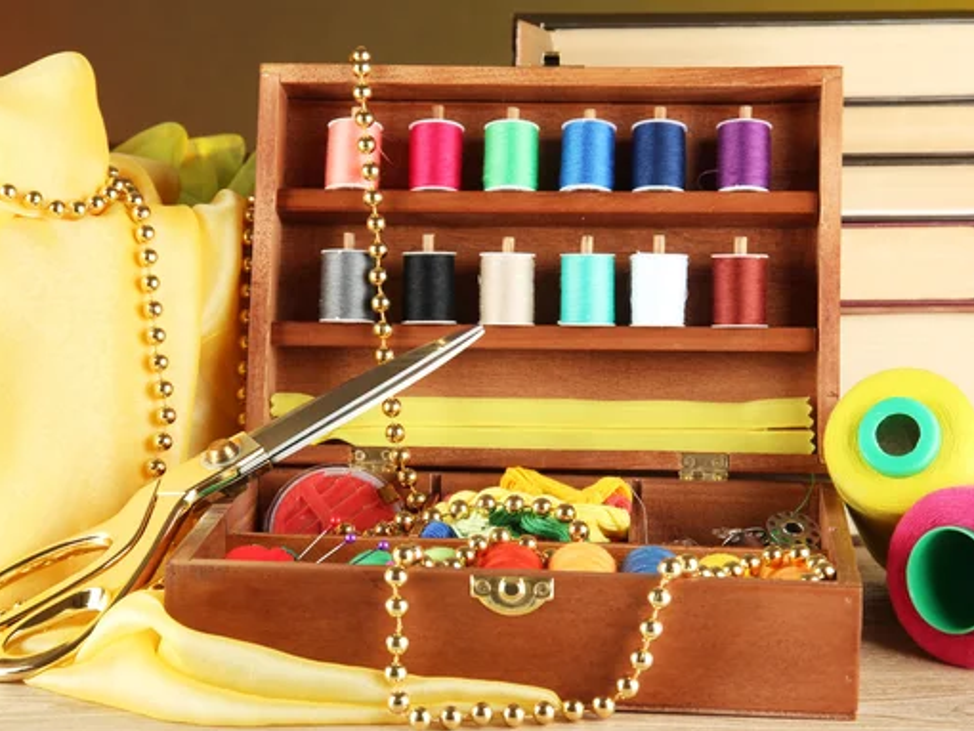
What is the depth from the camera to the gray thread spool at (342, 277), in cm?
108.5
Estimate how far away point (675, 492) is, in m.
1.083
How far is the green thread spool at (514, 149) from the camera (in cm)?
108.2
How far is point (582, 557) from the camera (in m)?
0.934
